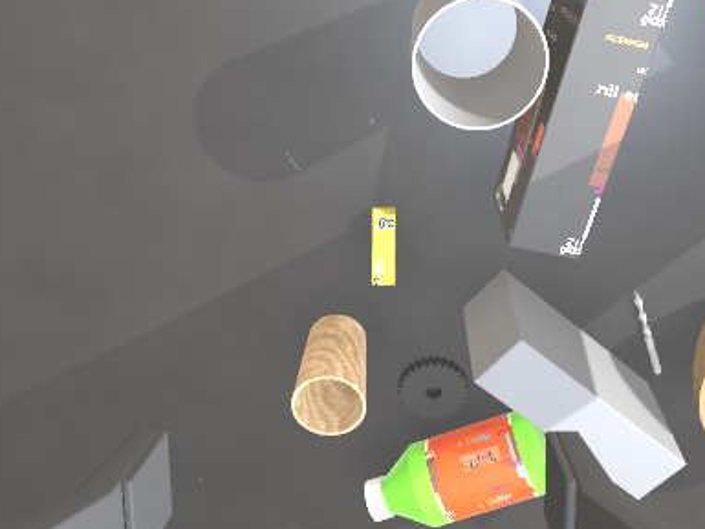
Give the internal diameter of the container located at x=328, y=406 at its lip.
4.3 cm
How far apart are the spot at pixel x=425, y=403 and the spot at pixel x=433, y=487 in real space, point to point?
5.9 cm
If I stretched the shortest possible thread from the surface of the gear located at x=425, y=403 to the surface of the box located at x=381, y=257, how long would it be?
7.2 cm
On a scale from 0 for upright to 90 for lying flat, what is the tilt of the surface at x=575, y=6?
1 deg
